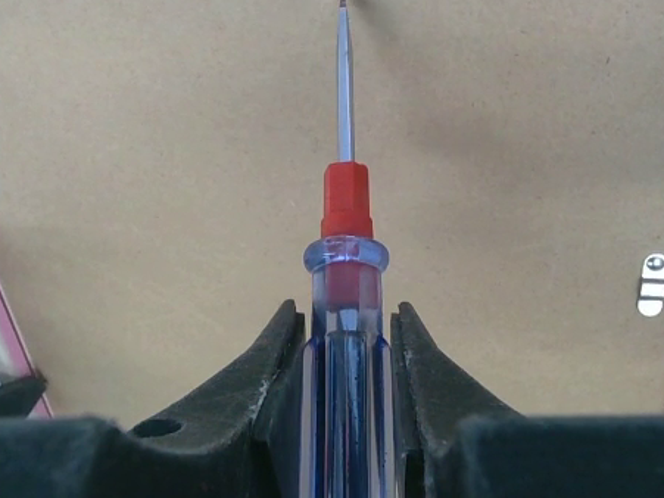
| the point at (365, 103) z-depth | 19 cm |
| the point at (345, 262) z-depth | 13 cm |
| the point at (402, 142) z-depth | 20 cm |
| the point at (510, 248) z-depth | 20 cm |
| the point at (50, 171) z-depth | 25 cm |
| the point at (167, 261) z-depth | 26 cm |
